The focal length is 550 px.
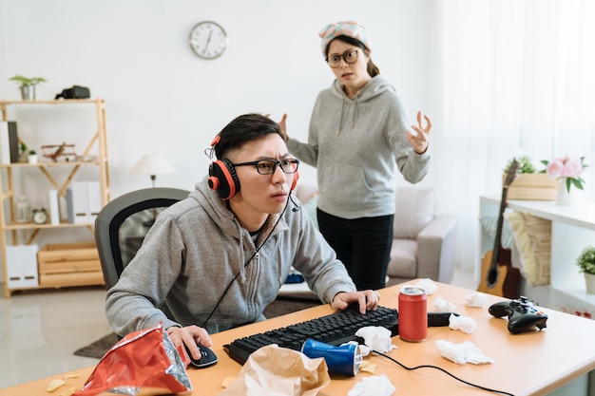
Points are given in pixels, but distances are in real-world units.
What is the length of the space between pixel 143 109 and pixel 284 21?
1.36 meters

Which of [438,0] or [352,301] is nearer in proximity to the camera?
[352,301]

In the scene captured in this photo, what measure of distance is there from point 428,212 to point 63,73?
3.04 m

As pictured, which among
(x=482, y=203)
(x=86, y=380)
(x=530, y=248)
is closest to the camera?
(x=86, y=380)

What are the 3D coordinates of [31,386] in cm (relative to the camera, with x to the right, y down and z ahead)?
(-50, 36, 104)

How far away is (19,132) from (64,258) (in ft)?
3.59

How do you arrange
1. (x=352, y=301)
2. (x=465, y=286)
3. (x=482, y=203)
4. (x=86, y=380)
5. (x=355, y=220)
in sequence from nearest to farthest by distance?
(x=86, y=380)
(x=352, y=301)
(x=355, y=220)
(x=482, y=203)
(x=465, y=286)

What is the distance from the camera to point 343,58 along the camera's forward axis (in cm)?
212

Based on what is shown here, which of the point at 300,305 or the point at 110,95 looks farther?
the point at 110,95

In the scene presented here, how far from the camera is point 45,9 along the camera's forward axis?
4.27 metres

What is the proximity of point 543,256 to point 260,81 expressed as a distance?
8.78 feet

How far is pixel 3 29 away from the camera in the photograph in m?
4.25

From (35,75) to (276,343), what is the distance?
157 inches

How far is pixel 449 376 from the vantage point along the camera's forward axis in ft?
3.40

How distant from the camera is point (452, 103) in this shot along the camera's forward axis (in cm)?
436

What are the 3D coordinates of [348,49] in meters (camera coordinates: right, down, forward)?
(0.20, -0.57, 2.11)

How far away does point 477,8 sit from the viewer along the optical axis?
4047 mm

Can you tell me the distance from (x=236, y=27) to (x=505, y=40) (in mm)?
2073

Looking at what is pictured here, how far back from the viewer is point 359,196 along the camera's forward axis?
2.15m

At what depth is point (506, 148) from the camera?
3.91 meters

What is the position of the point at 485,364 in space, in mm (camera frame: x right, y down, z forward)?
(374, 331, 1089)

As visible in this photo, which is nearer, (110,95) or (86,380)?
(86,380)

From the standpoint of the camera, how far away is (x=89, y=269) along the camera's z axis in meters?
4.20
